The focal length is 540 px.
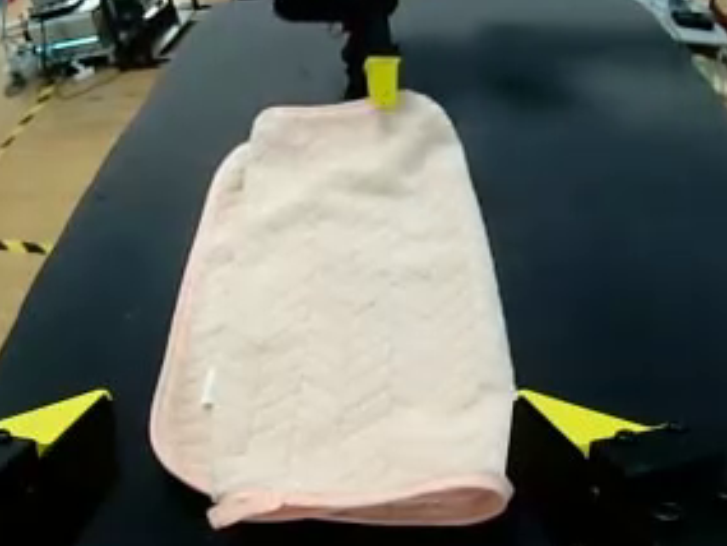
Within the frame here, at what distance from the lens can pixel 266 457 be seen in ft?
0.91

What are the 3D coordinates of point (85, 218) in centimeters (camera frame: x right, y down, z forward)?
(-25.2, -4.5, 44.5)

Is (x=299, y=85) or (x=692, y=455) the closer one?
(x=692, y=455)

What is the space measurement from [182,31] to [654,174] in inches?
97.26

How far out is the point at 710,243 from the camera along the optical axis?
37.7 centimetres

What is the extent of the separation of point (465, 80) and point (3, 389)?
1.708 feet

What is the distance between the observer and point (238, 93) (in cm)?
55.9

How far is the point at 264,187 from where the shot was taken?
1.411 ft

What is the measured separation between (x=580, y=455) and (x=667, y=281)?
1.093 ft

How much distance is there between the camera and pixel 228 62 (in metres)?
0.61

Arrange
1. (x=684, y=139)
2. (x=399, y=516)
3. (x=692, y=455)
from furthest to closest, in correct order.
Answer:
1. (x=684, y=139)
2. (x=399, y=516)
3. (x=692, y=455)

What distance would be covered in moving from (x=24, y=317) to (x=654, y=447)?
43.0cm

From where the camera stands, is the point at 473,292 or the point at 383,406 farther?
the point at 473,292

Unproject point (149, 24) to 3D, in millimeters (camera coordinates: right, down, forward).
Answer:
(-1016, -1176, 2237)

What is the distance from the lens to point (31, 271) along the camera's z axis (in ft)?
4.66

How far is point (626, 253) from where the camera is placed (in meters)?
0.38

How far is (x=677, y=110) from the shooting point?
0.49 m

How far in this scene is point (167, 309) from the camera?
0.38m

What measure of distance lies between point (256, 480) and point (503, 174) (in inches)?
12.35

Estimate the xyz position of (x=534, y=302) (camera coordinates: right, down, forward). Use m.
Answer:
(0.118, 0.022, 0.361)

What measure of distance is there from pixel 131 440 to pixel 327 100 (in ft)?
1.25

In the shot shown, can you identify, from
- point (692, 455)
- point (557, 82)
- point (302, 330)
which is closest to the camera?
point (692, 455)

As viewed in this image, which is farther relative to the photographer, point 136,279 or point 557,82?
point 557,82
